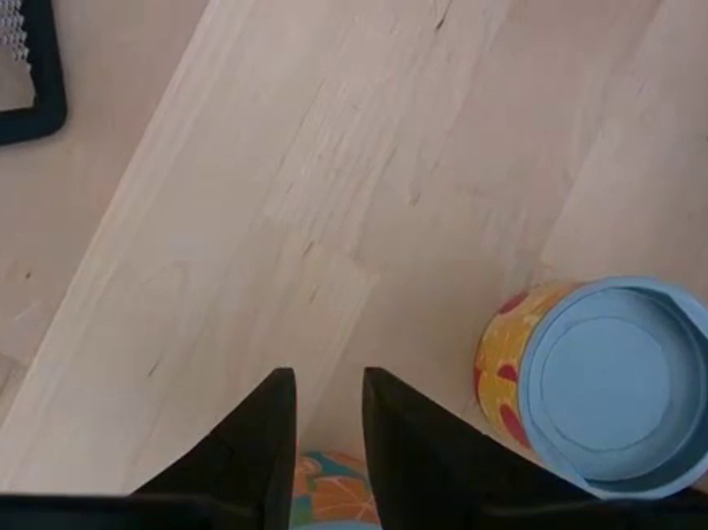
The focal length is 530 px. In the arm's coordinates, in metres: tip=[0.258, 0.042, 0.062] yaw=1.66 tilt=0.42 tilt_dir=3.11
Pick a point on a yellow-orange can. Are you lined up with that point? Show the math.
Yellow-orange can: at (610, 388)
Going straight down, the gripper lands at: (297, 366)
Offset right in the picture ~ 0.093 m
Offset up in the picture ~ -0.005 m
Picture right, in the arm's axes = (cos(yaw), sin(yaw)) = (cos(1.66), sin(1.66)) = (-0.089, 0.996)
Picture up, in the arm's axes = (-sin(yaw), cos(yaw)) = (-0.996, -0.089)
Move = offset right * picture right + offset up * picture up = 0.093 * (-0.089, 0.996) + (-0.005) * (-0.996, -0.089) = (-0.003, 0.093) m
Goal = tip + move = (0.258, 0.042) + (-0.003, 0.093) = (0.255, 0.135) m
Length of the move = sqrt((-0.003)**2 + 0.093**2) = 0.093 m
Lined up (within 0.02 m)? 0.093 >= 0.02, so no
